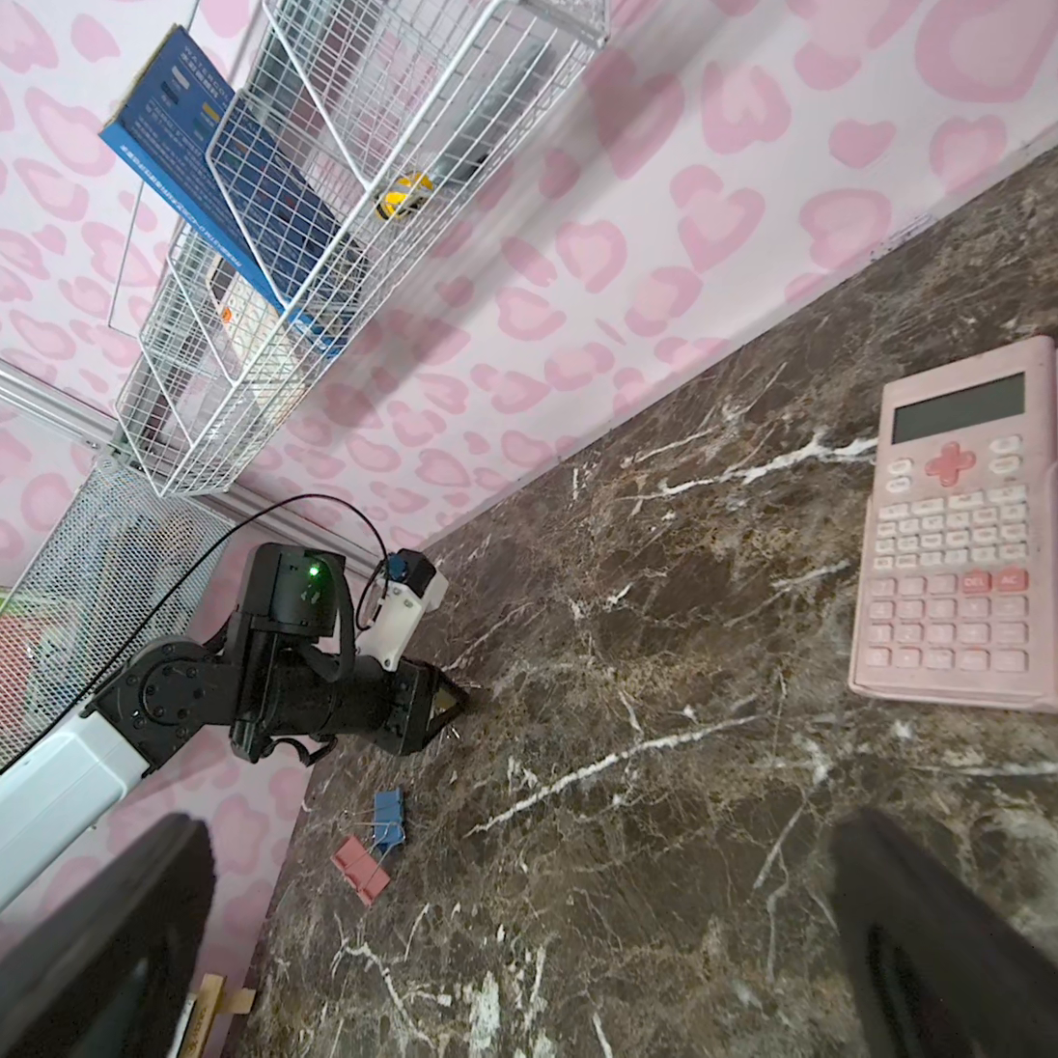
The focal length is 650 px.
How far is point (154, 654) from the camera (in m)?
0.408
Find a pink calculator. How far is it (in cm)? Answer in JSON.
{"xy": [958, 637], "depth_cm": 27.3}
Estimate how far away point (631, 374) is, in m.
0.612
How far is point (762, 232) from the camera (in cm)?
48.0
